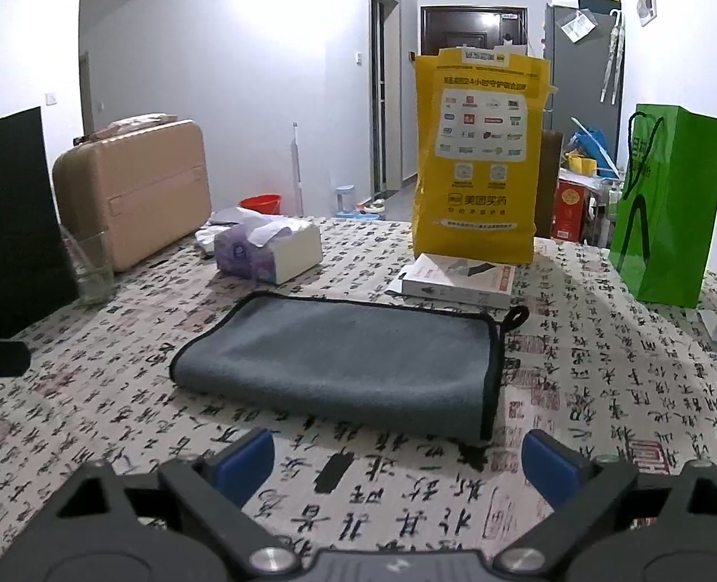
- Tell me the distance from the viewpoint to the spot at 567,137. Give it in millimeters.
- 2606 mm.
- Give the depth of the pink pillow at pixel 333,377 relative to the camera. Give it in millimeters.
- Pink pillow not visible.
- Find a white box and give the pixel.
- 459,279
